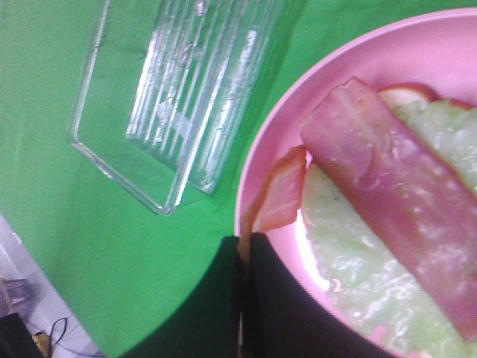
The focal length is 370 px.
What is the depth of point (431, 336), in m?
0.17
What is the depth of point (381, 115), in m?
0.17
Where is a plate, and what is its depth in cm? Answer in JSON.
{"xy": [429, 48], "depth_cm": 17.6}
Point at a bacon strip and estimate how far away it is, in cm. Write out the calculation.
Pixel: (411, 198)
Edges: (379, 236), (454, 172)
Size in the image = √((454 - 379)² + (236 - 172)²) = 99 px
True size ≈ 4.3 cm
Distance = focal length · true size / size in the image = 370 · 4.3 / 99 = 16.1 cm
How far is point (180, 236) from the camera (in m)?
0.30
